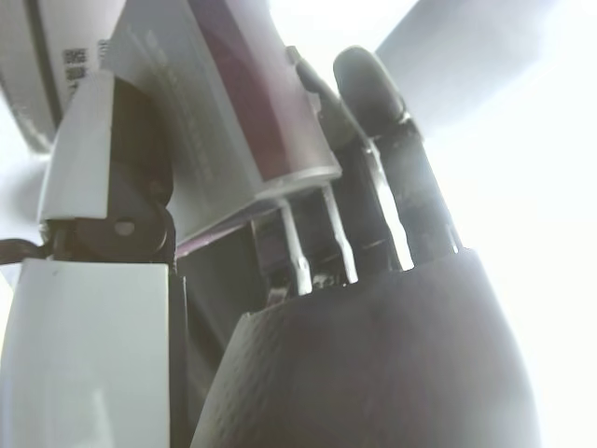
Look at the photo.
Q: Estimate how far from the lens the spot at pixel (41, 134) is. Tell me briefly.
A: The camera sees the spot at pixel (41, 134) at a depth of 136 mm.
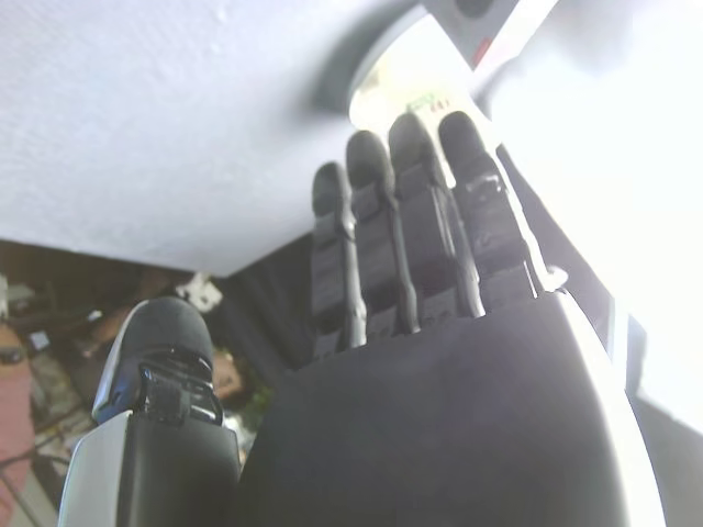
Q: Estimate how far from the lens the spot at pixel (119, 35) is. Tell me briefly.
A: The camera sees the spot at pixel (119, 35) at a depth of 194 mm.
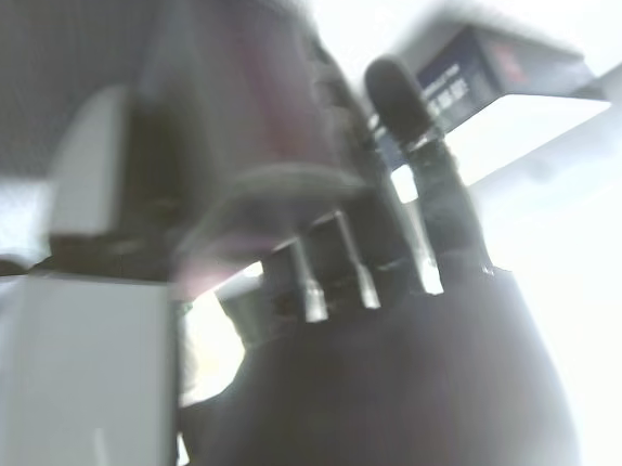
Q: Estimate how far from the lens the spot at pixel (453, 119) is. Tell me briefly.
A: The camera sees the spot at pixel (453, 119) at a depth of 180 mm.
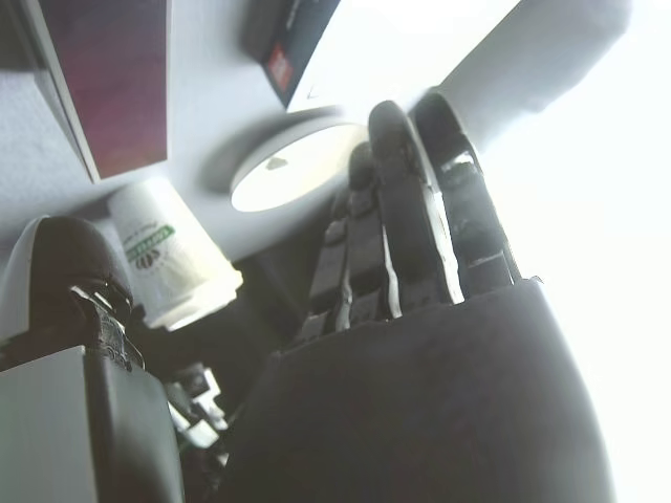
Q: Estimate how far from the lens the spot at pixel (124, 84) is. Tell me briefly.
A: The camera sees the spot at pixel (124, 84) at a depth of 120 mm.
